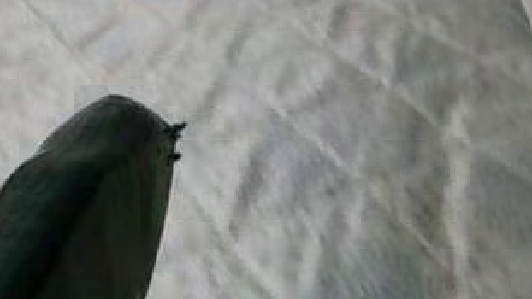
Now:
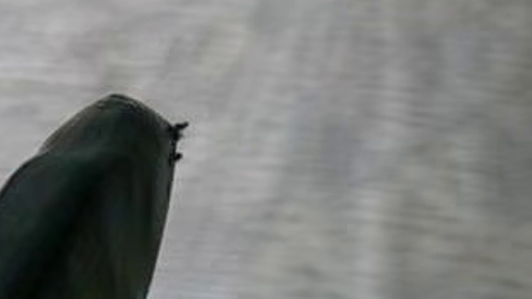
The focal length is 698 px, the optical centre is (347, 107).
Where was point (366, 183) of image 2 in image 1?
hidden
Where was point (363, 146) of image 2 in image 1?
hidden
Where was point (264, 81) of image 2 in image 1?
[59, 83]
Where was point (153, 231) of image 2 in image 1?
on the gripper
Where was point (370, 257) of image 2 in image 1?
hidden
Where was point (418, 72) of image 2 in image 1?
[220, 81]
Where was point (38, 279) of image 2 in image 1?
on the gripper
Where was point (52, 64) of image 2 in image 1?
out of view
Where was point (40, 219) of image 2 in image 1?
on the gripper
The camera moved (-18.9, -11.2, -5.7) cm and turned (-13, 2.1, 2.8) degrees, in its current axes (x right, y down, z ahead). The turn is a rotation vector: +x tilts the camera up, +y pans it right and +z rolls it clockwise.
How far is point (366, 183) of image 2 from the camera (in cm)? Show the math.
Match in image 1: hidden, so can't triangulate
Depth by eye ≈ 51.6 cm
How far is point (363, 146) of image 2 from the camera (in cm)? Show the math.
Match in image 1: hidden, so can't triangulate
Depth by eye ≈ 54.3 cm
